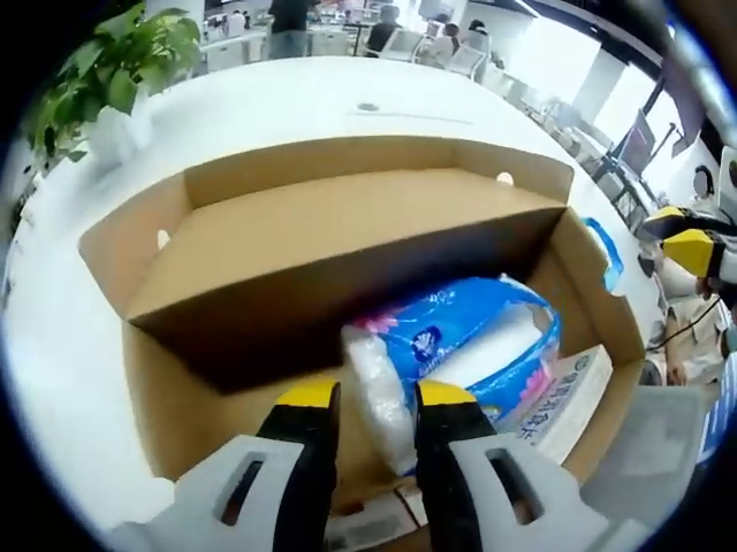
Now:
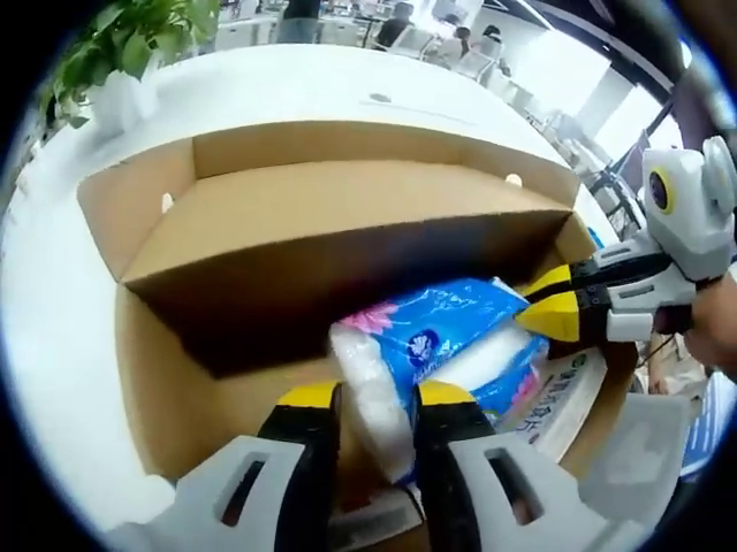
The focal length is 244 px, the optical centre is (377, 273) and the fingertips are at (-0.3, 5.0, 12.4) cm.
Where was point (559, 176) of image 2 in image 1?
[550, 171]
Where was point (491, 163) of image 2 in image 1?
[481, 164]
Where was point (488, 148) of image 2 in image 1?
[478, 149]
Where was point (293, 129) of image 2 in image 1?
[282, 152]
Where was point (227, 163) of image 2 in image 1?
[221, 192]
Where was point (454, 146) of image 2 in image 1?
[444, 150]
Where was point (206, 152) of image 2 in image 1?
[199, 183]
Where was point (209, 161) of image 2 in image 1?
[202, 192]
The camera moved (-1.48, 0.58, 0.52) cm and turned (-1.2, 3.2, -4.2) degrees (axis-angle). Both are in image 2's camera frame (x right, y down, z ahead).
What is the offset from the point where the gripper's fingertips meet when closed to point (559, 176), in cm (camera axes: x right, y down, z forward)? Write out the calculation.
In image 1: (550, 171)
Lens distortion: too large to triangulate
Depth by eye ~ 17.1 cm
Right of the camera ~ 17.4 cm
Down from the camera ~ -9.3 cm
From the fingertips = (right, down, depth) - fingertips = (17.4, -9.3, 17.1) - (-0.3, 5.0, 12.4) = (17.7, -14.3, 4.7) cm
Is that point where the fingertips would close? no
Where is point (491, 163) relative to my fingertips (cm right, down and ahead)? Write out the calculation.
In image 1: (481, 164)
Lens distortion: too large to triangulate
Depth by eye ~ 23.5 cm
Right of the camera ~ 12.9 cm
Down from the camera ~ -12.5 cm
From the fingertips = (right, down, depth) - fingertips = (12.9, -12.5, 23.5) - (-0.3, 5.0, 12.4) = (13.2, -17.5, 11.1) cm
Is that point where the fingertips would close? no
